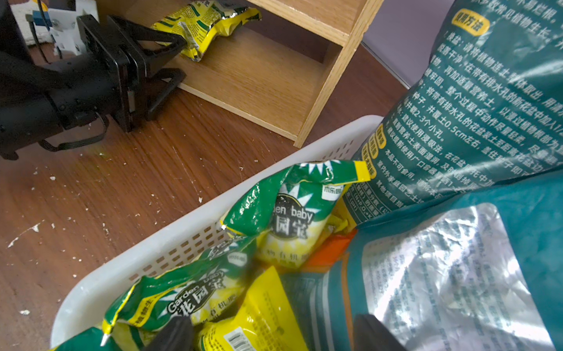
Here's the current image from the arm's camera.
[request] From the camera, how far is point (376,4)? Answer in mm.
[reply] 216 millimeters.
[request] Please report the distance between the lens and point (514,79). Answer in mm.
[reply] It's about 164 millimeters away.
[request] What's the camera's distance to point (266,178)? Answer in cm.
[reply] I'd estimate 18.6 centimeters.
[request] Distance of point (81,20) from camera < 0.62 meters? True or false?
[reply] true
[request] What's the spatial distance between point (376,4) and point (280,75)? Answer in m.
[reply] 0.243 meters
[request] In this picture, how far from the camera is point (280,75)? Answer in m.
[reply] Close to 0.445 meters.
